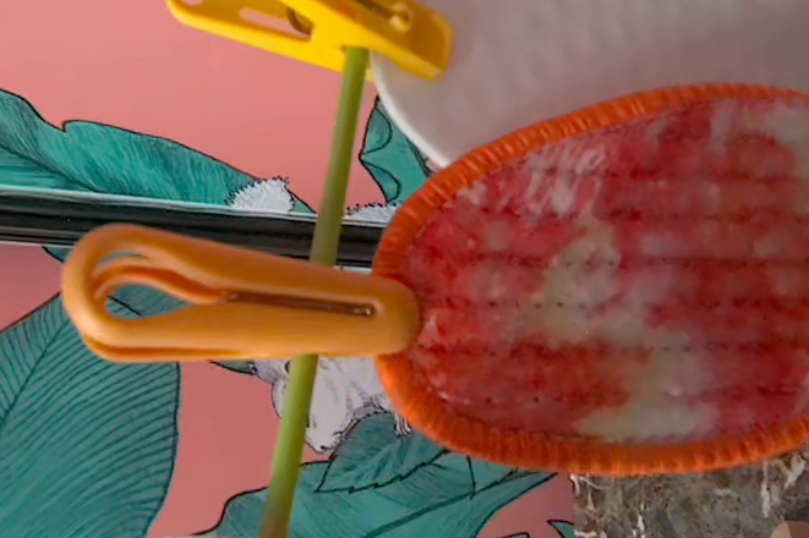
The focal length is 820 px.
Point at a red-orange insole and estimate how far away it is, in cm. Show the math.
Position in the image: (703, 264)
Endpoints: (743, 86), (782, 452)
Size in pixels = sqrt((782 - 743)^2 + (452 - 86)^2) = 368 px
Real size: about 7.2 cm
Depth = focal length * real size / size in pixels = 820 * 7.2 / 368 = 16.0 cm
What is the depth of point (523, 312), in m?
0.15
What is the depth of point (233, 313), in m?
0.13
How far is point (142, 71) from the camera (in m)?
0.58
